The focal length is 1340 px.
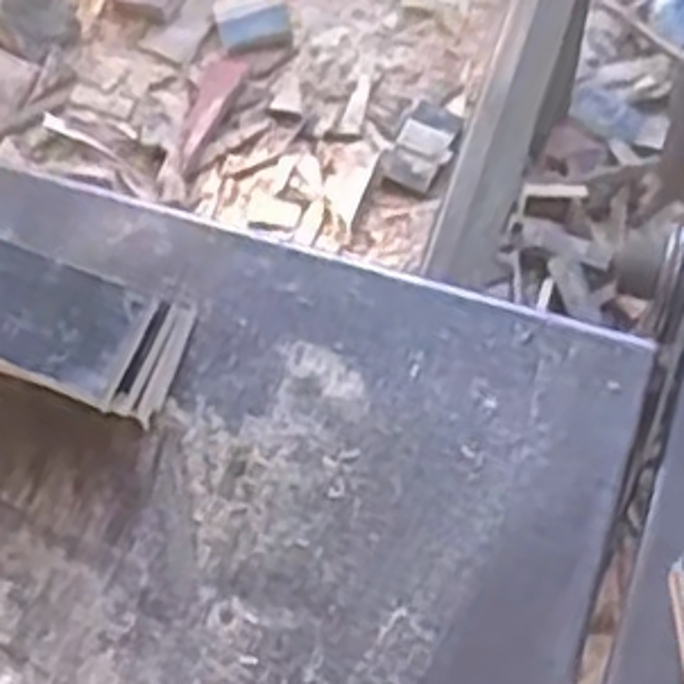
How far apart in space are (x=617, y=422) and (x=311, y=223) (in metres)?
0.238

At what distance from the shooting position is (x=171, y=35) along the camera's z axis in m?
0.907

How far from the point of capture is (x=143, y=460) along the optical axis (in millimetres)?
721

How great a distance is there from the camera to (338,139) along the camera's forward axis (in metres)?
0.858

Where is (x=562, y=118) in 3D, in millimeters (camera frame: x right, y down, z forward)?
(223, -226, 1349)

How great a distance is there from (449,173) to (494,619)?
0.284 metres

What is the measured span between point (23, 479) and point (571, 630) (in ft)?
0.981

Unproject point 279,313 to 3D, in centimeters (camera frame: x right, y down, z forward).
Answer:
(-3.5, -1.6, 74.4)

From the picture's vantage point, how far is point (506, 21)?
2.840ft

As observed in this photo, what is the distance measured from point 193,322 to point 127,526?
11.7 cm

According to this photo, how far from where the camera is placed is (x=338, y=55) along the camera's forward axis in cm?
89.1

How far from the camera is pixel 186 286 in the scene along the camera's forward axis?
0.753m

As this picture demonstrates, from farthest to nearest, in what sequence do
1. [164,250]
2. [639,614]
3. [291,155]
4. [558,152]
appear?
[558,152] > [291,155] > [164,250] > [639,614]

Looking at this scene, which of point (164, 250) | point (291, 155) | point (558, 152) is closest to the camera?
point (164, 250)

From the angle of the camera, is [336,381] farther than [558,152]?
No

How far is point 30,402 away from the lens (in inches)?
29.09

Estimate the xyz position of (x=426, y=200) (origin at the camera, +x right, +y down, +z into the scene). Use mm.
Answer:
(53, -88, 828)

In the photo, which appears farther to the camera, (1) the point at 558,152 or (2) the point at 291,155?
(1) the point at 558,152

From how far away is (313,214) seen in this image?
83.7 centimetres

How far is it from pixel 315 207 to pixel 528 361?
189mm

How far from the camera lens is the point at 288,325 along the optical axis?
0.742 meters

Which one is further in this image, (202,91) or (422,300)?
(202,91)

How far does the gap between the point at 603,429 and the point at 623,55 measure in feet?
2.624
